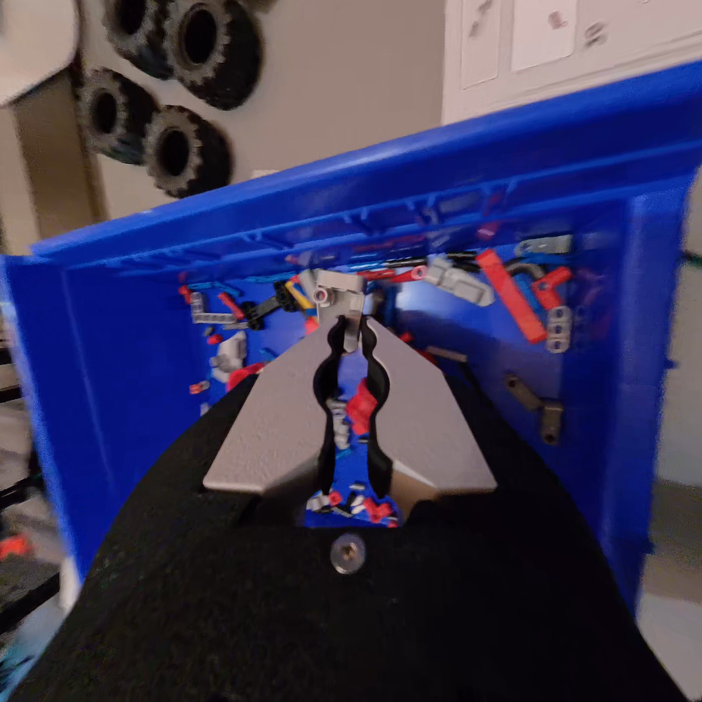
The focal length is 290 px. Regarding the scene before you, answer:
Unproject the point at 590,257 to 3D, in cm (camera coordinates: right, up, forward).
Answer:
(10.1, 4.0, 12.5)

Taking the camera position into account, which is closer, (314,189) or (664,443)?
(314,189)

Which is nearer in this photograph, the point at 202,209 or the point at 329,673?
the point at 329,673

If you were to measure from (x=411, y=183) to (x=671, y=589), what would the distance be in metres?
0.247

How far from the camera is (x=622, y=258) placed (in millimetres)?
104

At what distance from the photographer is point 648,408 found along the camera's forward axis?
4.22 inches

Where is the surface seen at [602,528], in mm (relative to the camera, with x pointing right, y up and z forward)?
(103, -73, 121)

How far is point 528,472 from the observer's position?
68mm

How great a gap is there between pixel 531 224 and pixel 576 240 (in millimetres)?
30

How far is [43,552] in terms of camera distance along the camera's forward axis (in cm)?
213.6

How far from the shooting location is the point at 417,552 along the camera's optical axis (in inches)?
1.98

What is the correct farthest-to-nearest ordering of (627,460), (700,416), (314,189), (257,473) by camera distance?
(700,416)
(627,460)
(314,189)
(257,473)

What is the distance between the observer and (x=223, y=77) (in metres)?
0.176

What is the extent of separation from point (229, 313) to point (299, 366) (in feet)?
0.476

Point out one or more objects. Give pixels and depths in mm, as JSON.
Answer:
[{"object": "grey desk", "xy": [342, 95], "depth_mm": 173}, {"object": "long red beam", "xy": [509, 300], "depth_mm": 152}, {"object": "big blue plastic bin", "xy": [380, 182], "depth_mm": 86}, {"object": "grey curved panel", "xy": [456, 283], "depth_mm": 163}]

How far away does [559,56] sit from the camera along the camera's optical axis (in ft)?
0.441

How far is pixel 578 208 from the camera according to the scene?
107 mm

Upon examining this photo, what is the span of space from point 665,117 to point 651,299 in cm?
6.2
